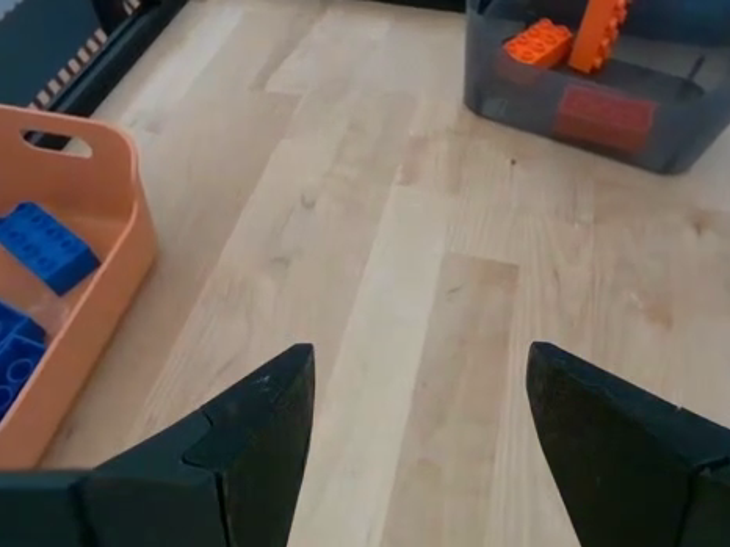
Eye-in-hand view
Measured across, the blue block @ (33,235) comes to 3.1 centimetres.
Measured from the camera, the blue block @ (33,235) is 30.9 centimetres away.
